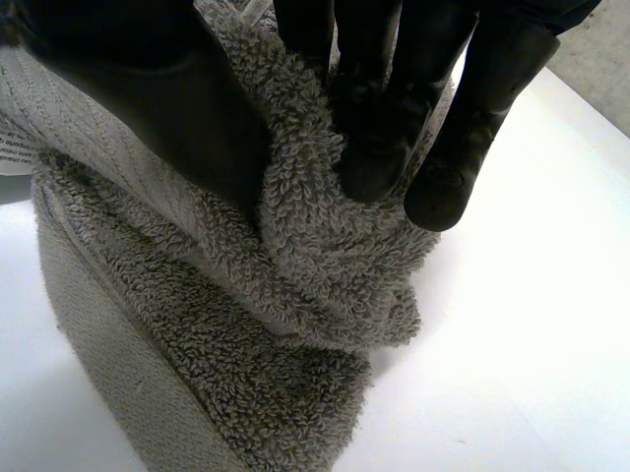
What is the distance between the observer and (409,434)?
0.141m

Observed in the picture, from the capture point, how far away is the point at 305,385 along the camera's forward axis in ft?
0.403

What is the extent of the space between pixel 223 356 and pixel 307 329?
27mm

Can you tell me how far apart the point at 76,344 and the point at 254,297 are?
0.057 metres

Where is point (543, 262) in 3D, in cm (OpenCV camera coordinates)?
(14.5, 1.8, 24.1)

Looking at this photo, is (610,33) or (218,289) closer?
(218,289)

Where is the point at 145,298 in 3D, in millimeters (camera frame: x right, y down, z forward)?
(-51, 20, 118)

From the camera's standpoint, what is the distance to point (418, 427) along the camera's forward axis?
0.144 meters

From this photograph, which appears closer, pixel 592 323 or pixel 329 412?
pixel 329 412

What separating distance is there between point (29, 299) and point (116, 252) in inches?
1.35

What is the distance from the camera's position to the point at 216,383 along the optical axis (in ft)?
0.377

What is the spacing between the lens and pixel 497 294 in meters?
0.206

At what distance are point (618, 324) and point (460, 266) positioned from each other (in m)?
0.118

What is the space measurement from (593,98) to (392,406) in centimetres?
61.2

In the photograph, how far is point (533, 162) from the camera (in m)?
0.332

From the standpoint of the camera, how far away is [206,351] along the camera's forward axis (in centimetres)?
11.9

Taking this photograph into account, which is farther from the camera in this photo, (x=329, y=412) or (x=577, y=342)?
(x=577, y=342)

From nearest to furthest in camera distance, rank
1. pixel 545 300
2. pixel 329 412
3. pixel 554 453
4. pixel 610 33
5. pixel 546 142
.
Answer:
pixel 329 412
pixel 554 453
pixel 545 300
pixel 546 142
pixel 610 33

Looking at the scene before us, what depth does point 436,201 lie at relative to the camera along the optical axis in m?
0.100

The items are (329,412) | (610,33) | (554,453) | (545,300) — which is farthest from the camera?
(610,33)

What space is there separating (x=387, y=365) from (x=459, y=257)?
8.7 cm

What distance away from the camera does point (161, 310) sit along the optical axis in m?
0.119

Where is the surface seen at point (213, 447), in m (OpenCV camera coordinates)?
(-0.028, 0.061, 0.108)
